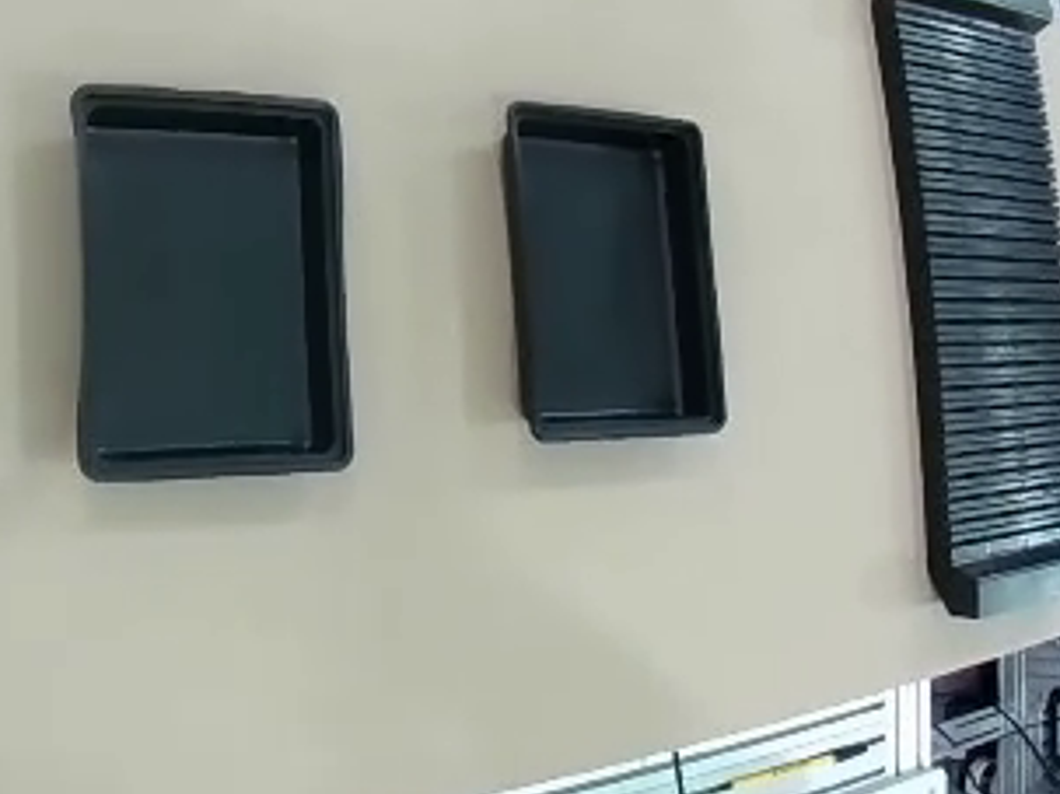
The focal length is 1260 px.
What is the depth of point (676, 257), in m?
0.739
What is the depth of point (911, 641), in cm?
83.7
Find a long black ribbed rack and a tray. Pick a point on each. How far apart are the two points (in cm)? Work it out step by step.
Long black ribbed rack: at (956, 26), depth ~ 83.2 cm
Tray: at (211, 190), depth ~ 63.0 cm
Difference across the image ~ 56.4 cm
Depth difference = 83.2 - 63.0 = 20.2 cm
Total distance = sqrt(difference across the image**2 + depth difference**2) = sqrt(56.4**2 + 20.2**2) = 59.9 cm
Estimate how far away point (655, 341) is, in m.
0.740
